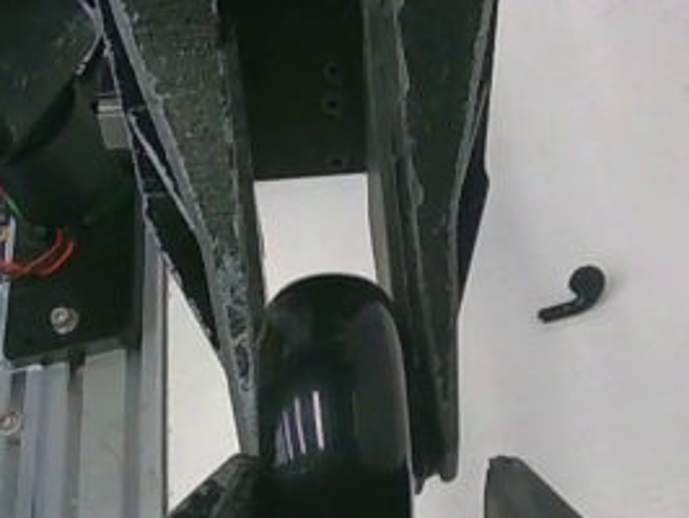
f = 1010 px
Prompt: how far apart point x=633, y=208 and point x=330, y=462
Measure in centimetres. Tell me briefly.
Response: In the real scene, point x=633, y=208 and point x=330, y=462 are separated by 35.2 centimetres, point to point.

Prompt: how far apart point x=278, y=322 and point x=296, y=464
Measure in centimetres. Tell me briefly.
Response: In the real scene, point x=278, y=322 and point x=296, y=464 are separated by 2.2 centimetres, point to point.

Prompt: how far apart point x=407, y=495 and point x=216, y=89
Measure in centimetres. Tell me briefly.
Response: In the real scene, point x=407, y=495 and point x=216, y=89 are separated by 6.8 centimetres, point to point.

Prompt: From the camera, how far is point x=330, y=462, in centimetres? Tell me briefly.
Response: From the viewpoint of this photo, point x=330, y=462 is 12.4 centimetres away.

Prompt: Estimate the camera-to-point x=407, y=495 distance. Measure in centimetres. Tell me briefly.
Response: The camera is separated from point x=407, y=495 by 12.9 centimetres.

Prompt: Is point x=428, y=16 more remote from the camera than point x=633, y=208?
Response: no

